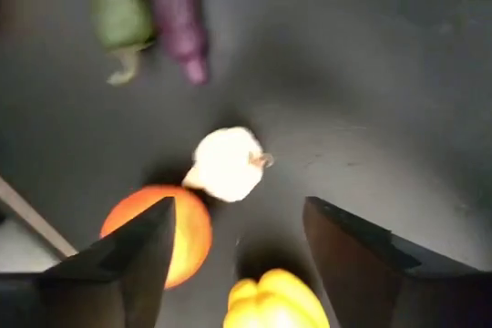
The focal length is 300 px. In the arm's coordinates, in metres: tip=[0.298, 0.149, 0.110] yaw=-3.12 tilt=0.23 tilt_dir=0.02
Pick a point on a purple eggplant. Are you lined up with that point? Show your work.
Purple eggplant: at (182, 35)
Where the gripper would land: (270, 134)
Gap right in the image ~ -0.052 m
Gap up in the image ~ 0.065 m
Image right, in the arm's axes = (cos(yaw), sin(yaw)) = (cos(-3.12), sin(-3.12)) = (-1.000, -0.022)
Image up, in the arm's axes = (-sin(yaw), cos(yaw)) = (0.022, -1.000)
Move = gap right * image right + gap up * image up = -0.052 * (-1.000, -0.022) + 0.065 * (0.022, -1.000) = (0.053, -0.064) m
Target = tip + move = (0.298, 0.149) + (0.053, -0.064) = (0.351, 0.085) m
Length of the move = sqrt(0.053**2 + (-0.064)**2) = 0.083 m
Lined up (within 0.02 m)? 0.083 >= 0.02, so no
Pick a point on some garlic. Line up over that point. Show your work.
Garlic: at (231, 160)
Where the gripper would land: (270, 134)
Gap right in the image ~ -0.020 m
Gap up in the image ~ -0.008 m
Image right, in the arm's axes = (cos(yaw), sin(yaw)) = (cos(-3.12), sin(-3.12)) = (-1.000, -0.022)
Image up, in the arm's axes = (-sin(yaw), cos(yaw)) = (0.022, -1.000)
Move = gap right * image right + gap up * image up = -0.020 * (-1.000, -0.022) + (-0.008) * (0.022, -1.000) = (0.020, 0.008) m
Target = tip + move = (0.298, 0.149) + (0.020, 0.008) = (0.318, 0.157) m
Length of the move = sqrt(0.020**2 + 0.008**2) = 0.022 m
Already lined up (within 0.02 m)? 0.022 >= 0.02, so no
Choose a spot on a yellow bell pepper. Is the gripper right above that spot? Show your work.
Yellow bell pepper: at (276, 303)
Where the gripper would land: (270, 134)
Gap right in the image ~ 0.015 m
Gap up in the image ~ -0.106 m
Image right, in the arm's axes = (cos(yaw), sin(yaw)) = (cos(-3.12), sin(-3.12)) = (-1.000, -0.022)
Image up, in the arm's axes = (-sin(yaw), cos(yaw)) = (0.022, -1.000)
Move = gap right * image right + gap up * image up = 0.015 * (-1.000, -0.022) + (-0.106) * (0.022, -1.000) = (-0.017, 0.106) m
Target = tip + move = (0.298, 0.149) + (-0.017, 0.106) = (0.281, 0.255) m
Length of the move = sqrt((-0.017)**2 + 0.106**2) = 0.107 m
Lined up (within 0.02 m)? 0.107 >= 0.02, so no
